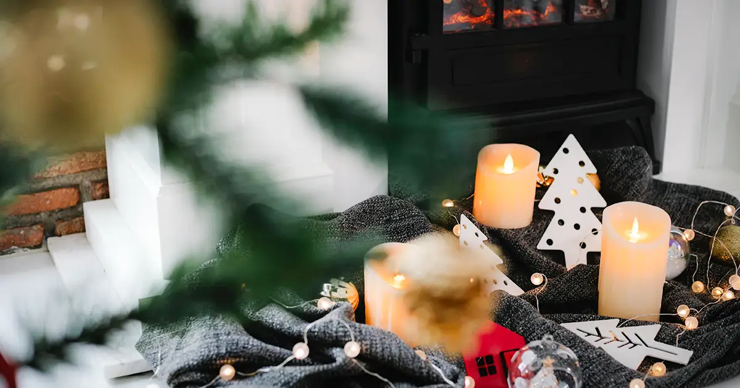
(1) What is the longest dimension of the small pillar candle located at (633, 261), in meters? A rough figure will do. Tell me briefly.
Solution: Around 0.1 m long.
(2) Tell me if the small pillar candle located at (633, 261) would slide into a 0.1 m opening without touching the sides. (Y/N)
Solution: Y
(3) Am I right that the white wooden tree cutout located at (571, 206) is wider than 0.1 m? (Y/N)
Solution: N
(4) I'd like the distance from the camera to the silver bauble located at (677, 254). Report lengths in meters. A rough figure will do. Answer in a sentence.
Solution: It's 1.3 m away.
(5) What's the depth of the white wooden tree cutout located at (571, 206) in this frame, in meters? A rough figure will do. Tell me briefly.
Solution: Depth: 1.4 m.
